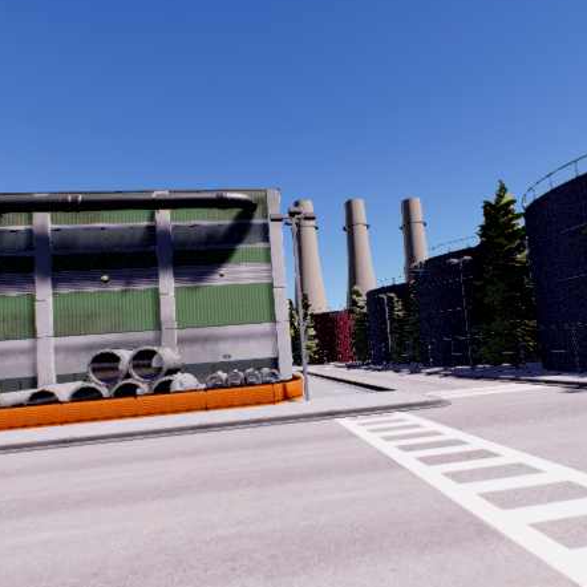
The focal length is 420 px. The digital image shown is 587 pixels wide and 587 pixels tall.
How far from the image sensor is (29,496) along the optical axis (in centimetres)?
958

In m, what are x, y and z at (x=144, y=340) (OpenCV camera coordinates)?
(-10.37, 3.42, 30.05)

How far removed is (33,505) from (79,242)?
25159 millimetres

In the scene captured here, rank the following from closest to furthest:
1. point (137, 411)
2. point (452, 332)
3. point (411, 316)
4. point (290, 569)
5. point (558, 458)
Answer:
point (290, 569)
point (558, 458)
point (137, 411)
point (452, 332)
point (411, 316)

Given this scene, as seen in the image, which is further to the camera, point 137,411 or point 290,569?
point 137,411

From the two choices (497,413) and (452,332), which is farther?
(452,332)

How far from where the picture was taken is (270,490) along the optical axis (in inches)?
328

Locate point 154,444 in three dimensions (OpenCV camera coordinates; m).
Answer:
(-4.78, 5.28, 14.65)

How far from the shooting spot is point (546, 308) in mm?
29456

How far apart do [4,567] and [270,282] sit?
2619cm

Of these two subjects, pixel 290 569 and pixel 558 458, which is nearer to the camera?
pixel 290 569

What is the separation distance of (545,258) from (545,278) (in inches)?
55.1

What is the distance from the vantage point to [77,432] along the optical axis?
57.1 feet

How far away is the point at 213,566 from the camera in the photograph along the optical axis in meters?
5.40

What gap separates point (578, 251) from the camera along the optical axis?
26.2 m

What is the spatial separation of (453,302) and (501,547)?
42257 mm

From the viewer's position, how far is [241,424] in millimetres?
16760

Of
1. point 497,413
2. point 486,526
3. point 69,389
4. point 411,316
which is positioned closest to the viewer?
point 486,526

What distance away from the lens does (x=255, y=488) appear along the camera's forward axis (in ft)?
28.2

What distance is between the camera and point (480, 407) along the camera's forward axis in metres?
16.5

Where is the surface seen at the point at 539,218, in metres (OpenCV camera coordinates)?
(17.53, -5.22, 29.75)

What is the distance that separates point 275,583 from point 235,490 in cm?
390

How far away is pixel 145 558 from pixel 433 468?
5.92 metres
